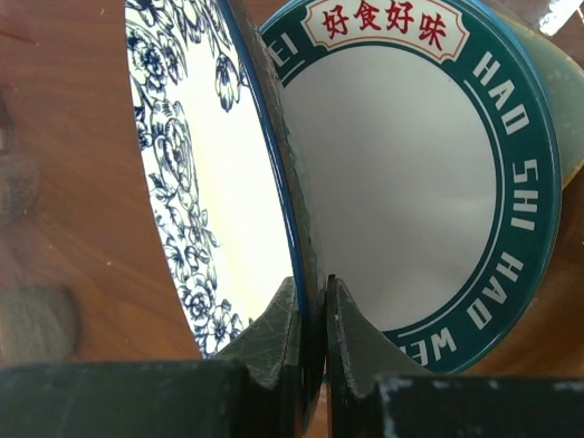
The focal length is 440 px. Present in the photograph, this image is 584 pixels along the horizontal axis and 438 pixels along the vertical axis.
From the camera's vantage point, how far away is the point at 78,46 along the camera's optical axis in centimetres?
52.3

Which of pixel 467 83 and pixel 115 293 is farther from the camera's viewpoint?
pixel 115 293

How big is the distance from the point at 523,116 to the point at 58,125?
55.8 centimetres

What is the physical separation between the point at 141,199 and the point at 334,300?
380 mm

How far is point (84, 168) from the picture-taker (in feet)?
1.743

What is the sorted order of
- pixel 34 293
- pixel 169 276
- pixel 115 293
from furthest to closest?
pixel 34 293, pixel 115 293, pixel 169 276

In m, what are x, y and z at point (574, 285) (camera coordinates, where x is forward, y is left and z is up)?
(0.213, -0.144, -0.034)

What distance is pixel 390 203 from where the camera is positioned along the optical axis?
0.707ft

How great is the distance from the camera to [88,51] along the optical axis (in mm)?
509

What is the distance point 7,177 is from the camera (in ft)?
2.158

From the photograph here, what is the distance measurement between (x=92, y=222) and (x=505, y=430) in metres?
0.554

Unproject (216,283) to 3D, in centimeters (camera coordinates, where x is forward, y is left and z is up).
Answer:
(21.5, 3.7, -3.1)

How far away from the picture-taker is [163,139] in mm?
221

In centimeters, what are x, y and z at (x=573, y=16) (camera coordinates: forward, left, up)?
(20.9, -13.8, 10.0)

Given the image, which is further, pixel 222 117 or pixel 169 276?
pixel 169 276

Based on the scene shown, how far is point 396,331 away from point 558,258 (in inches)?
3.68

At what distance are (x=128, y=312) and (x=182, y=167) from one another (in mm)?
325

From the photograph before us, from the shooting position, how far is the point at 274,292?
0.169 metres

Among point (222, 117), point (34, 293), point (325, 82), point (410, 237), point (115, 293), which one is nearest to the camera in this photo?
point (222, 117)

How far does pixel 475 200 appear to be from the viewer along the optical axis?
0.616ft

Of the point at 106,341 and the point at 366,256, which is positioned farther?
the point at 106,341

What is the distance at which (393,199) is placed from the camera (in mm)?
215

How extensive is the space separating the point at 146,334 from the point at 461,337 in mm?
366
